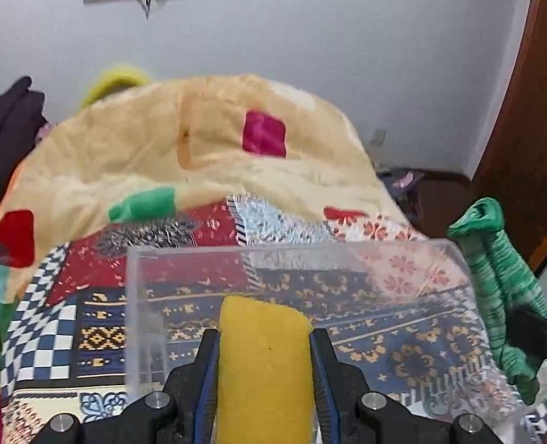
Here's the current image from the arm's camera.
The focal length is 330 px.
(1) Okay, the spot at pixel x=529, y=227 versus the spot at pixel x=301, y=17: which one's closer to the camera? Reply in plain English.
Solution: Of the spot at pixel x=529, y=227 and the spot at pixel x=301, y=17, the shallower in depth is the spot at pixel x=301, y=17.
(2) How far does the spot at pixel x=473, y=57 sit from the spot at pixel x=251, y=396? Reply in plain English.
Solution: Measured point to point, the spot at pixel x=251, y=396 and the spot at pixel x=473, y=57 are 209.0 cm apart.
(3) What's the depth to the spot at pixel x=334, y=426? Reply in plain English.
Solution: The camera is separated from the spot at pixel x=334, y=426 by 6.5 cm.
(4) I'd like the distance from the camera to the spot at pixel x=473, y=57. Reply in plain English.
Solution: The camera sees the spot at pixel x=473, y=57 at a depth of 147.0 cm.
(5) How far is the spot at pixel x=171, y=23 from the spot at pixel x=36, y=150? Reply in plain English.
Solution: The straight-line distance between the spot at pixel x=171, y=23 and the spot at pixel x=36, y=150 is 86.5 cm.
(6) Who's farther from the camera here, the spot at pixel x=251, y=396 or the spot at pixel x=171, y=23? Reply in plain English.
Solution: In this photo, of the spot at pixel x=251, y=396 and the spot at pixel x=171, y=23, the more distant one is the spot at pixel x=171, y=23.
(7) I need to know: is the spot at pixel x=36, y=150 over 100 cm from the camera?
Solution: No.
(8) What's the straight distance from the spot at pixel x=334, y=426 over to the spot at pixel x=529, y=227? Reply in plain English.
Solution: Measured point to point, the spot at pixel x=334, y=426 and the spot at pixel x=529, y=227 are 208.0 cm apart.
